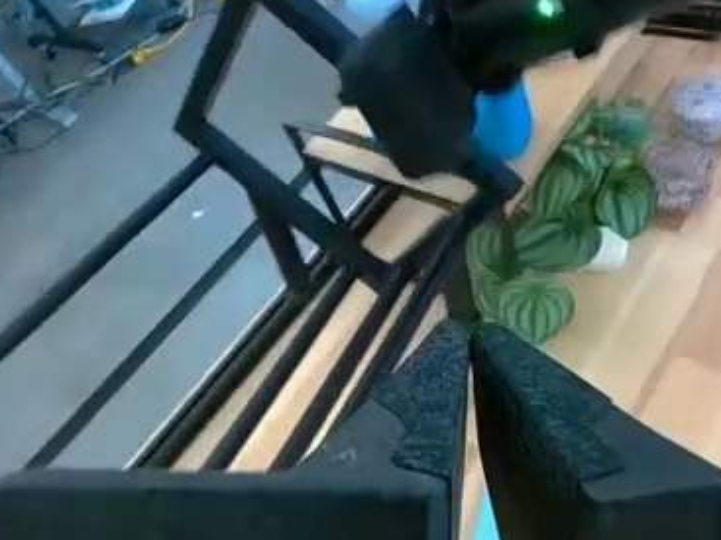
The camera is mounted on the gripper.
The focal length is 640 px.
the surface at (x=562, y=175) depth from viewpoint	446 millimetres
depth diff the surface at (x=55, y=185) - the surface at (x=421, y=470)	2454 millimetres
the surface at (x=93, y=356) vs the surface at (x=549, y=324) nearer	The surface at (x=549, y=324)
